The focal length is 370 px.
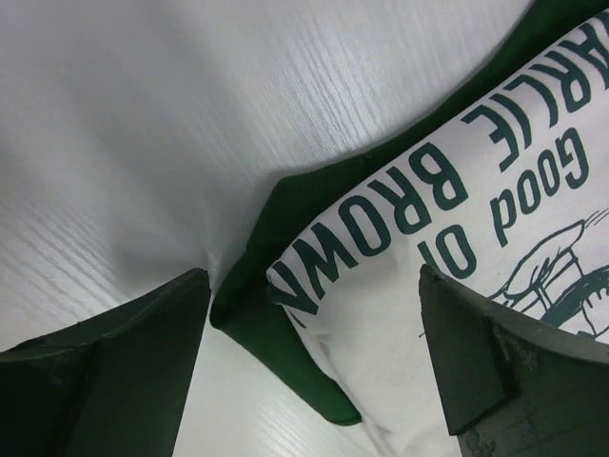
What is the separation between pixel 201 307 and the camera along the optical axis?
0.451 ft

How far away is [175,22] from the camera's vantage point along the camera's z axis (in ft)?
0.377

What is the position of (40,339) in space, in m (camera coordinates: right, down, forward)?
(-0.058, 0.024, 0.079)

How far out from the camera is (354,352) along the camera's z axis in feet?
0.543

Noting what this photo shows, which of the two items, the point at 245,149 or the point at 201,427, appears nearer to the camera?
the point at 245,149

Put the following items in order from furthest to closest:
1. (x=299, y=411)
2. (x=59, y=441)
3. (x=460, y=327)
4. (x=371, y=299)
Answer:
(x=299, y=411) > (x=371, y=299) > (x=460, y=327) > (x=59, y=441)

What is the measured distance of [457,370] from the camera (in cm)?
10.7

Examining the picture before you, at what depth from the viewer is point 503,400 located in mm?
80

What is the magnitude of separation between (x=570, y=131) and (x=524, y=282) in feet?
0.246

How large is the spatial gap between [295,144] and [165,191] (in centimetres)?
5.1

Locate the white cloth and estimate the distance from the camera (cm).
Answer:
(399,324), 16.9 cm

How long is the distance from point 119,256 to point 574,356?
0.136 metres

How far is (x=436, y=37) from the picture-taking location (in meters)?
0.145

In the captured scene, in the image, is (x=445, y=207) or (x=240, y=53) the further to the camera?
(x=445, y=207)

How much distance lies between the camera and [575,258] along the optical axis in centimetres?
19.7

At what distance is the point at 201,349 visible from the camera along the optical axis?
0.160 meters

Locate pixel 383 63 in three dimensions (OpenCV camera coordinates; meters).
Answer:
(0.029, -0.064, 0.142)

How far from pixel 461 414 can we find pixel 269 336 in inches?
3.35
